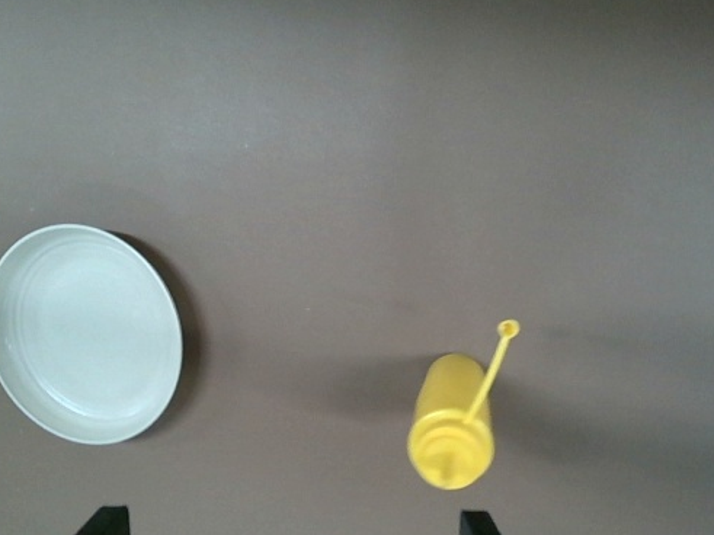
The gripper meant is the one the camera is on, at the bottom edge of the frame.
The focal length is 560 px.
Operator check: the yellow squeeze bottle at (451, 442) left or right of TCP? I'm going with right.
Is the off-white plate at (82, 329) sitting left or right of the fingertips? It's left for the off-white plate at (82, 329).
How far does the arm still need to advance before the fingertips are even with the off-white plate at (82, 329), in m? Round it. Looks like 0.36 m.
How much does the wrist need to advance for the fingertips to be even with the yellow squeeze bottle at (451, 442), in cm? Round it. The yellow squeeze bottle at (451, 442): 14 cm.
